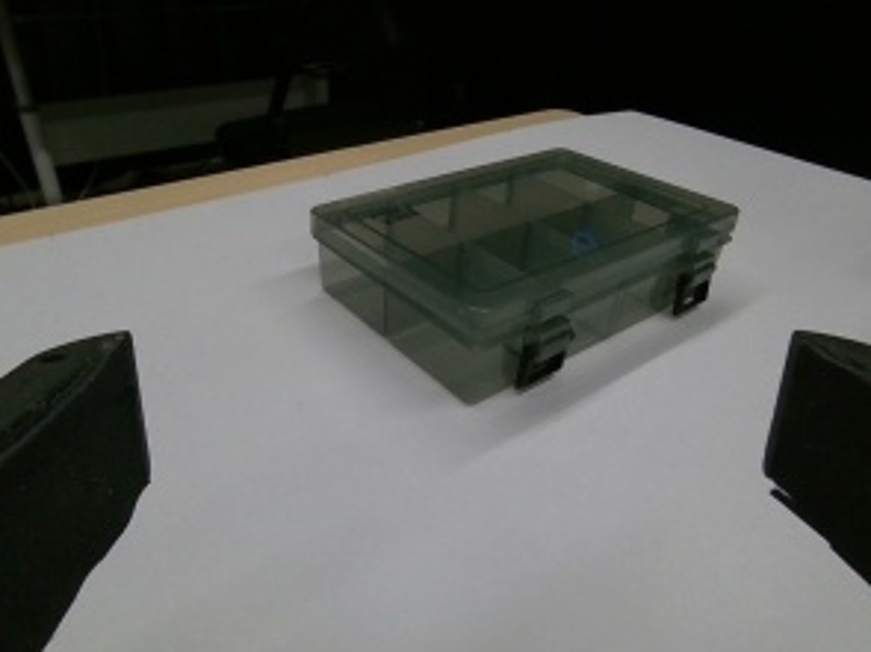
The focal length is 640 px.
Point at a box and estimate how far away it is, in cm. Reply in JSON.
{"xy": [497, 287], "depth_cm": 26.9}
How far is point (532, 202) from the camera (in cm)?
39.9
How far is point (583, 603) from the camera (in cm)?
20.7
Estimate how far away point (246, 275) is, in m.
0.369
